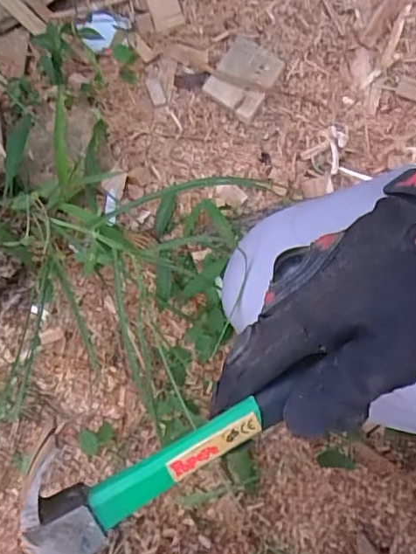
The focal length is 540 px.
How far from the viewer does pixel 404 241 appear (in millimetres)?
244

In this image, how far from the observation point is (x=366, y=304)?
0.243 m

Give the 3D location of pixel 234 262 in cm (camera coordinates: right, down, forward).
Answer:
(2.6, -1.5, 52.4)

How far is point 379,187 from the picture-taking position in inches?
20.35

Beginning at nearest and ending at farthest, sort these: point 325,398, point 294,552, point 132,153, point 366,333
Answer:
point 366,333, point 325,398, point 294,552, point 132,153

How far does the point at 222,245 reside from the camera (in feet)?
2.479

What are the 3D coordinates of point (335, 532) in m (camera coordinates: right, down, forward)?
(0.154, 0.303, 0.683)

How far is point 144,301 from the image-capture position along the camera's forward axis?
2.489 ft

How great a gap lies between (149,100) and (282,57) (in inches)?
8.67

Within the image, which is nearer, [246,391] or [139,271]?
[246,391]

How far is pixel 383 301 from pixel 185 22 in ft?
2.474

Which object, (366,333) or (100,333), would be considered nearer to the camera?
(366,333)

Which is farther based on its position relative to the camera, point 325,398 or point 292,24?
point 292,24

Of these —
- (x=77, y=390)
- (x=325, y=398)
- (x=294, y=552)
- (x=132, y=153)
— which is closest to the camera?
(x=325, y=398)

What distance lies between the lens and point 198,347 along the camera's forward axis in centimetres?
74.2

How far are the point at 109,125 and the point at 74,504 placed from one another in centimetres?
65.7

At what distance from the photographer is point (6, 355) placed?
0.754 meters

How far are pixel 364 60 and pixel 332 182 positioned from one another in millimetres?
197

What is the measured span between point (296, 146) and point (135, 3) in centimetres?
38.2

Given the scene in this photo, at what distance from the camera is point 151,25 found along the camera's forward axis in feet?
2.834

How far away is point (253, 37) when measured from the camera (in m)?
0.817

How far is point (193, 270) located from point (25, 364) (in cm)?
25.3

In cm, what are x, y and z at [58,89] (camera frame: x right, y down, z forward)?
(-22.2, -28.0, 79.2)
